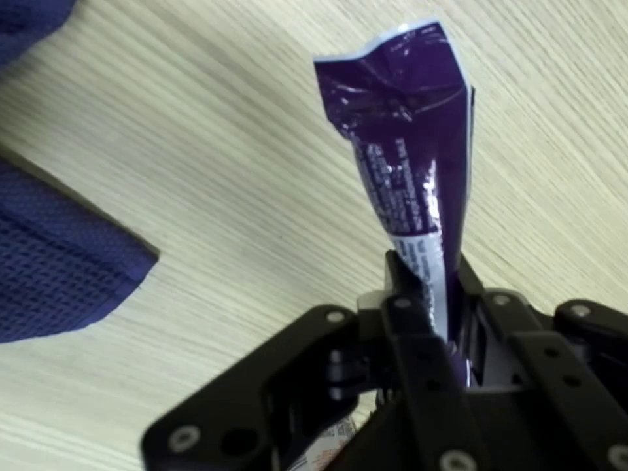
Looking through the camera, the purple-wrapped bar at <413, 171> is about 0.13 m away.
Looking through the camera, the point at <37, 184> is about 0.22 m away.
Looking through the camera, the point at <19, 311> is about 0.22 m away.
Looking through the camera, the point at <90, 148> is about 0.22 m away.
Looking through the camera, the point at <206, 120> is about 0.22 m away.
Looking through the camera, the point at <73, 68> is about 0.20 m away.
